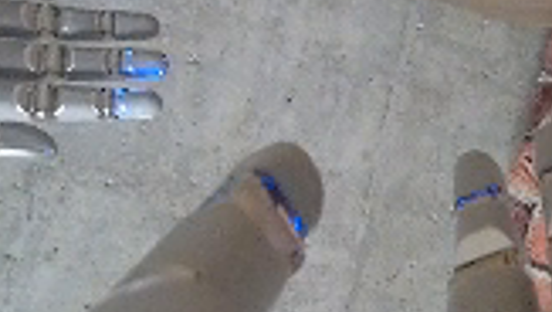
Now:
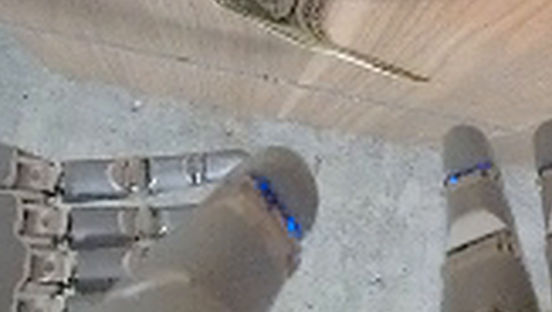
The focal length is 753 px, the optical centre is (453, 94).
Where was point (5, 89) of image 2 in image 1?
out of view
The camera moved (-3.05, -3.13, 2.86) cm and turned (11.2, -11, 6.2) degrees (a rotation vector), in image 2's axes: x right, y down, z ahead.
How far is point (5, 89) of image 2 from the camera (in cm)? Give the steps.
Same point in image 1: out of view, so can't triangulate
Depth by eye ≈ 73.6 cm
